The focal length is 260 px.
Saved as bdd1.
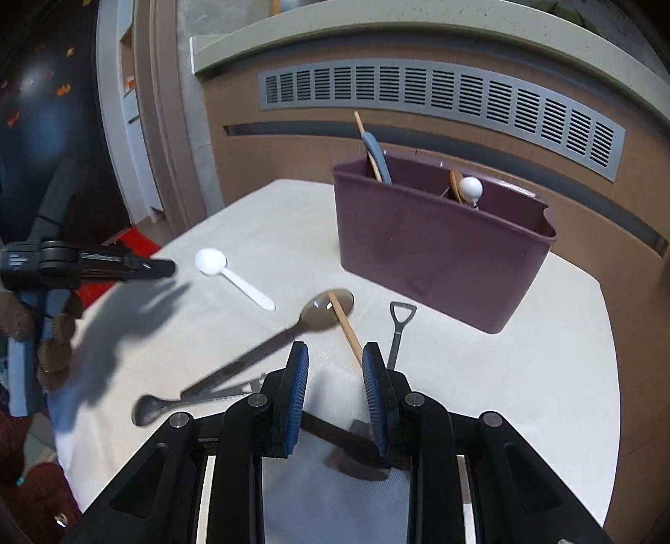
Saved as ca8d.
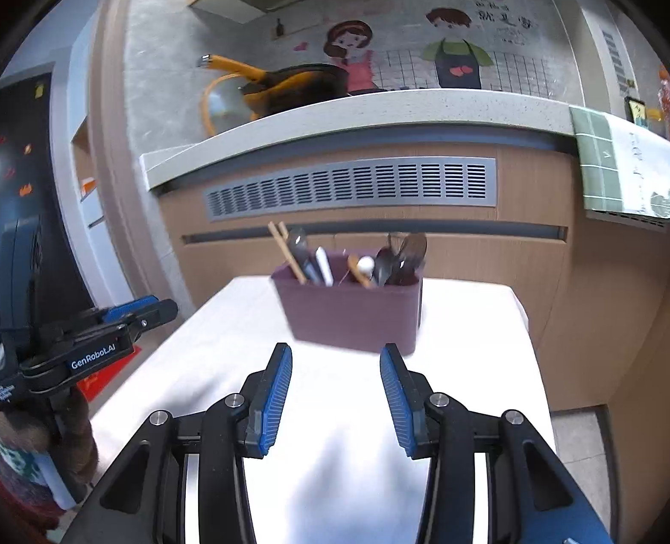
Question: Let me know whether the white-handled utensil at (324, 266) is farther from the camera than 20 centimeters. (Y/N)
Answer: Y

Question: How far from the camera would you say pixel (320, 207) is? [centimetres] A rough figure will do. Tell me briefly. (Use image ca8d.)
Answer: Pixel (320, 207) sits about 47 centimeters away.

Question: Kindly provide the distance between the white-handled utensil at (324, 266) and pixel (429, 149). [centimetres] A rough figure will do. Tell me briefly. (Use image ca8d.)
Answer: The distance is about 25 centimeters.

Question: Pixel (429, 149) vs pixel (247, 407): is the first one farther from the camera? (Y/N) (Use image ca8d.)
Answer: Y

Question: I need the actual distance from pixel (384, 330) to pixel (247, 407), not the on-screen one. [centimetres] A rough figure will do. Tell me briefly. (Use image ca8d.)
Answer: roughly 24 centimeters

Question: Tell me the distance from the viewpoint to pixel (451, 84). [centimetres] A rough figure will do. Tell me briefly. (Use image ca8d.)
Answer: 69 centimeters or so.

